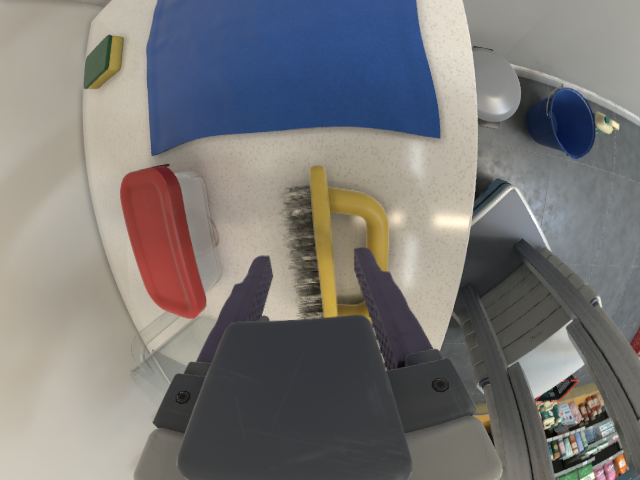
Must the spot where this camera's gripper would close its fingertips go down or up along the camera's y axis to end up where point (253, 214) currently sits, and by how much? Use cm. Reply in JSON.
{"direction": "up", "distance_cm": 4.2}

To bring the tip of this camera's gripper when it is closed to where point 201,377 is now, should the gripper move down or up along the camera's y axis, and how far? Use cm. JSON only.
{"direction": "down", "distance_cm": 2.4}

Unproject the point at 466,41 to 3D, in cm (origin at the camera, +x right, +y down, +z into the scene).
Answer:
(12.4, -16.8, 13.3)

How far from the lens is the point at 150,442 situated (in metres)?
0.03

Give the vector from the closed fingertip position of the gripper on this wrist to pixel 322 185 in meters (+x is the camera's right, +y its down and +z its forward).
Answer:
(0.007, -0.053, 0.000)

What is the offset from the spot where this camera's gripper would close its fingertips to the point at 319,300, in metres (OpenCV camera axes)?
(0.005, 0.037, 0.042)

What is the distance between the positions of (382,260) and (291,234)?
7.7 centimetres

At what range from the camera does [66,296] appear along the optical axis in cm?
28.4

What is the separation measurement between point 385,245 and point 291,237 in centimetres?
7.5

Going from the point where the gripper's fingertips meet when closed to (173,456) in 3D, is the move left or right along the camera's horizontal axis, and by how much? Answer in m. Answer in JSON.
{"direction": "left", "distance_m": 0.027}

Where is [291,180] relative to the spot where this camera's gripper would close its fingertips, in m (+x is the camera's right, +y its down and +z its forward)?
(-0.021, -0.071, 0.055)

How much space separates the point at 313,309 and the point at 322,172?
0.399ft

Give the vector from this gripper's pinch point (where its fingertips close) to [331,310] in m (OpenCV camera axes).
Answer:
(0.015, 0.043, 0.031)

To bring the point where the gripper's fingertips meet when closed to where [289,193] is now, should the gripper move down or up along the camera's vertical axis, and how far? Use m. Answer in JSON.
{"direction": "up", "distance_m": 0.049}

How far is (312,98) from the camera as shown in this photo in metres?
0.19

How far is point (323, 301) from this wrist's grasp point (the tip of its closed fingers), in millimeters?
45

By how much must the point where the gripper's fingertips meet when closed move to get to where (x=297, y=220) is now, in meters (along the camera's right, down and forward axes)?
(-0.011, -0.030, 0.010)

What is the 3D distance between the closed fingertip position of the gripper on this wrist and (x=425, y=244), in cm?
11.0

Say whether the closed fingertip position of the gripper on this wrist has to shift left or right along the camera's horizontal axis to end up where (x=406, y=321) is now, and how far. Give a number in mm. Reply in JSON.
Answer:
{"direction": "right", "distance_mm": 39}

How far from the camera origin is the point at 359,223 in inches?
8.67
